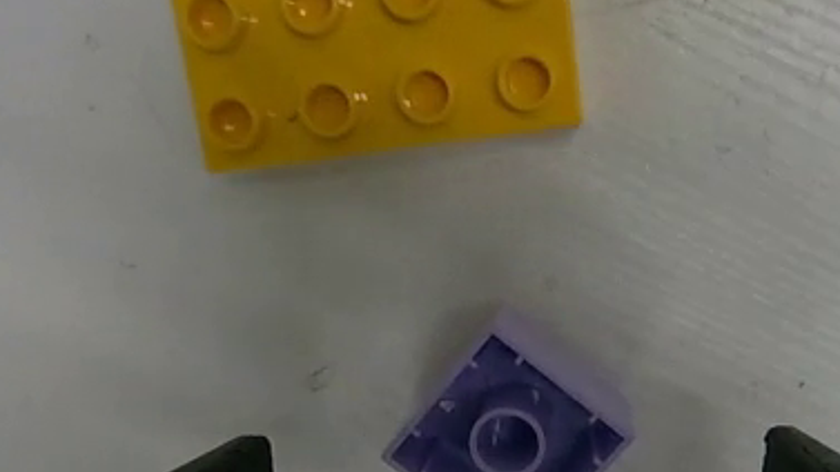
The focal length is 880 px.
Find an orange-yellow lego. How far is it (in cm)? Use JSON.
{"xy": [422, 41], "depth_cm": 14.0}
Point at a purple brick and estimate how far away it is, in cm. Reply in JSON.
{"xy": [522, 428], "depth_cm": 15.5}
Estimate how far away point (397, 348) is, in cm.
17.2
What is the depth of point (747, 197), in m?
0.16
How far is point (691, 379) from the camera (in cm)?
17.1
